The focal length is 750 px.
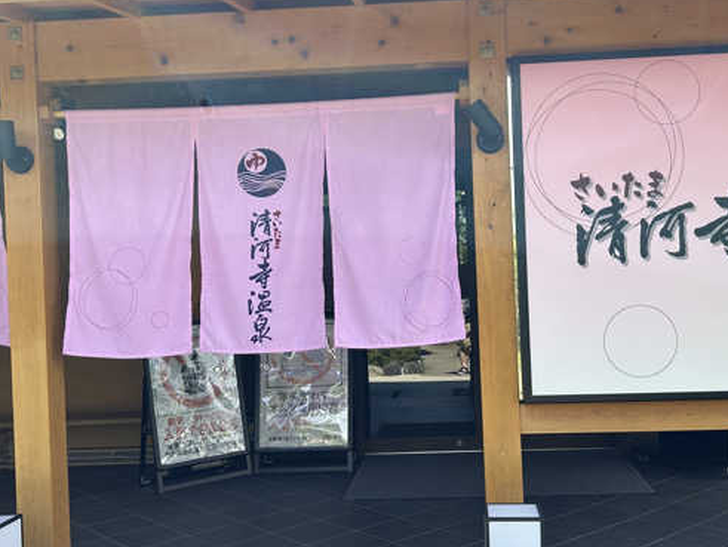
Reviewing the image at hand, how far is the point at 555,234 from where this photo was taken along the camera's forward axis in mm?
4836

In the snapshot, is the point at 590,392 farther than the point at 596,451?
No

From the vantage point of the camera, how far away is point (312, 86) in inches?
305

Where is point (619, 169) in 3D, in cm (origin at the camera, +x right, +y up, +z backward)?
(167, 68, -480)

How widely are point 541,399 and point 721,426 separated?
1.20 metres

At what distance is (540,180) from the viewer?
485 centimetres

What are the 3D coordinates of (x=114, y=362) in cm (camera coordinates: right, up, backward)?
(-306, -110, -950)

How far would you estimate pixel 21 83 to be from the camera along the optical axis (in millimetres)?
5401

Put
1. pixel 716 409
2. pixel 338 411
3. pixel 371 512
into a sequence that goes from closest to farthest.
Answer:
pixel 716 409, pixel 371 512, pixel 338 411

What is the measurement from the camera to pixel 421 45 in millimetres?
5060

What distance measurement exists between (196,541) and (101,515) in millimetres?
1390

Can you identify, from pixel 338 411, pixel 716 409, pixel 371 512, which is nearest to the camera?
pixel 716 409

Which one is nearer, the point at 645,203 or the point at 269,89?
the point at 645,203

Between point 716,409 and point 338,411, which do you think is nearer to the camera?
point 716,409

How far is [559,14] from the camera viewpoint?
4.90 metres

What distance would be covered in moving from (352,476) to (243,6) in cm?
548

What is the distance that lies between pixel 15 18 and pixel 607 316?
4.45 metres

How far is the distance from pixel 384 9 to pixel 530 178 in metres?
1.50

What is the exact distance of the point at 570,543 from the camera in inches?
240

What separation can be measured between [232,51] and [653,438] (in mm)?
6512

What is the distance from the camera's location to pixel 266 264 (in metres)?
5.09

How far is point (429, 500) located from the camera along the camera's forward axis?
24.7 feet

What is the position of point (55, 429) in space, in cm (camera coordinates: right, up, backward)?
(-217, -110, -544)
